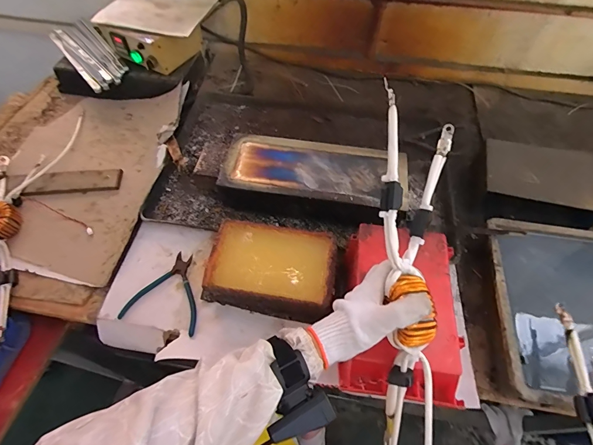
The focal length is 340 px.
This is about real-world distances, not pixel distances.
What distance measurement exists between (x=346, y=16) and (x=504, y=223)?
2.159ft

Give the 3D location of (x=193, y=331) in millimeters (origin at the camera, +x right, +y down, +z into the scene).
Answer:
(-165, 174, 549)

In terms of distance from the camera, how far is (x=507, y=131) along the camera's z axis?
0.858 m

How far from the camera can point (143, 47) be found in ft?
2.687

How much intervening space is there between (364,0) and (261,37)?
0.933 ft

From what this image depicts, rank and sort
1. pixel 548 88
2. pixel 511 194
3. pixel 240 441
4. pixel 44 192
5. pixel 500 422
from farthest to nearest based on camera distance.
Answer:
pixel 500 422, pixel 548 88, pixel 44 192, pixel 511 194, pixel 240 441

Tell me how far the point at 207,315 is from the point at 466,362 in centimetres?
41.3

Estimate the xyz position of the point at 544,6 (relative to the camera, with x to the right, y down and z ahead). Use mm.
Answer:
(571, -498, 788)

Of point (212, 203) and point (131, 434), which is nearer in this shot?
point (131, 434)

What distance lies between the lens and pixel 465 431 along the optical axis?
1.182 m

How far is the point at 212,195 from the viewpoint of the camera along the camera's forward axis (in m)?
0.723

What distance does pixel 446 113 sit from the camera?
890mm

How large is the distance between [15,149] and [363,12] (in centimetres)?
93.0

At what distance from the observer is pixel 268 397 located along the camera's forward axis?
321 millimetres

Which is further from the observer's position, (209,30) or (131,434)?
(209,30)

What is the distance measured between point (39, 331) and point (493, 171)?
0.896 meters

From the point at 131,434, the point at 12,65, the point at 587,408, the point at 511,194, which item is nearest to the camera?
the point at 131,434

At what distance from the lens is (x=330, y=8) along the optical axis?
0.882 metres

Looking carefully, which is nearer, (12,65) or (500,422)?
(500,422)

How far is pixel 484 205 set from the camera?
2.389 ft

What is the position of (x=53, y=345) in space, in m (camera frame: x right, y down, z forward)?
(-0.439, 0.222, 0.619)

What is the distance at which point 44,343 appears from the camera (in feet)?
2.018

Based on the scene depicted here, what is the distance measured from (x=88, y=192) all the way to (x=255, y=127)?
403 millimetres
